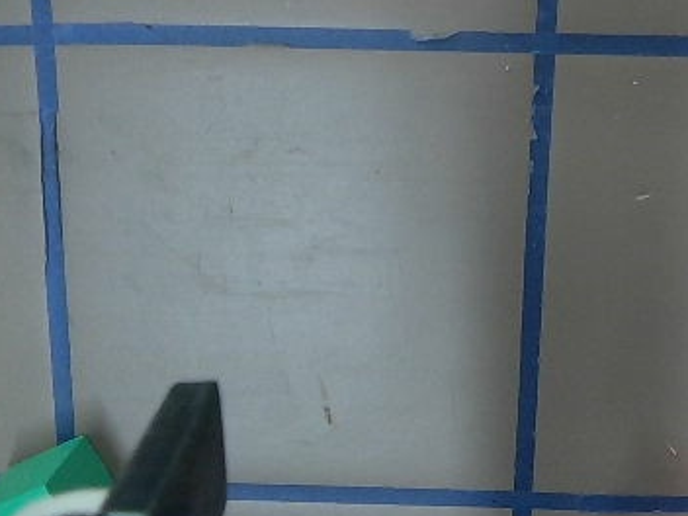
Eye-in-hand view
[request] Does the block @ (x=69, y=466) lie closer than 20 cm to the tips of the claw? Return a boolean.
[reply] False
